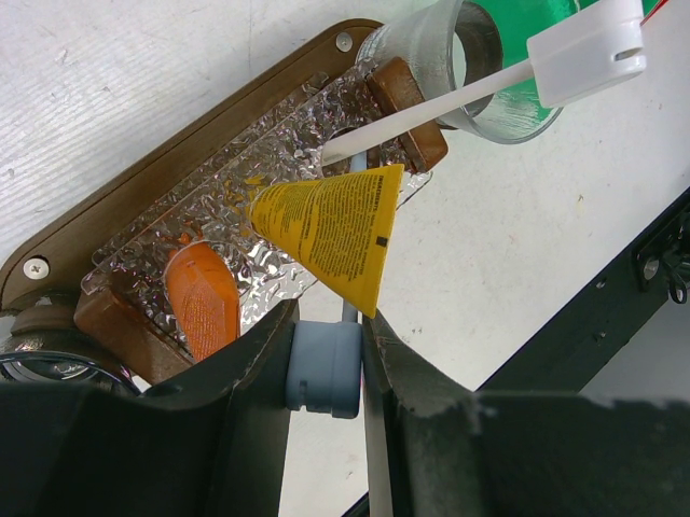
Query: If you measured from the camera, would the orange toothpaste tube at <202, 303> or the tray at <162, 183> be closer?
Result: The orange toothpaste tube
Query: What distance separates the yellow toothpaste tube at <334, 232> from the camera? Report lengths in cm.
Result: 14.9cm
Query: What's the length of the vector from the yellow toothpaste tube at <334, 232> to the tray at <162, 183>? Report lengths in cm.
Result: 14.2cm
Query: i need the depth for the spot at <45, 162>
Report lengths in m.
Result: 0.236m
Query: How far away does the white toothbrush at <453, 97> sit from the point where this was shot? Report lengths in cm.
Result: 17.8cm
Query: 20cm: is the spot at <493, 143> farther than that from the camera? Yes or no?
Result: Yes
